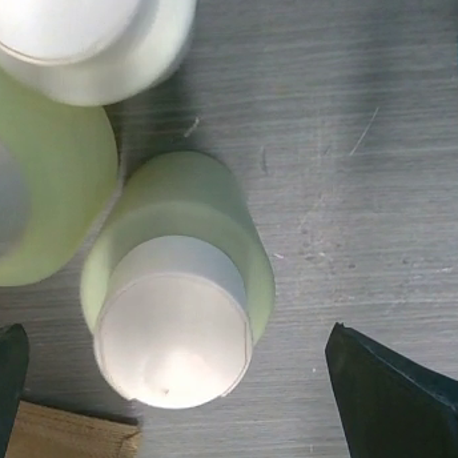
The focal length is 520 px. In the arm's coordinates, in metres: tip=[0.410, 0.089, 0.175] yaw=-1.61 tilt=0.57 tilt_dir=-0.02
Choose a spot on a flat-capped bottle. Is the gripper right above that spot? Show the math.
Flat-capped bottle: at (175, 302)
Going straight down, the gripper lands at: (175, 336)
Gap right in the picture ≈ 0.001 m
Gap up in the picture ≈ 0.010 m
Picture right, in the arm's axes = (cos(yaw), sin(yaw)) = (cos(-1.61), sin(-1.61)) = (-0.039, -0.999)
Picture up, in the arm's axes = (-sin(yaw), cos(yaw)) = (0.999, -0.039)
Move = gap right × picture right + gap up × picture up = 0.001 × (-0.039, -0.999) + 0.010 × (0.999, -0.039) = (0.010, -0.001) m
New position = tip + move = (0.410, 0.089) + (0.010, -0.001) = (0.420, 0.088) m
Distance to move = √(0.010² + (-0.001)²) = 0.010 m
Lined up (within 0.02 m)? 0.010 < 0.02, so yes
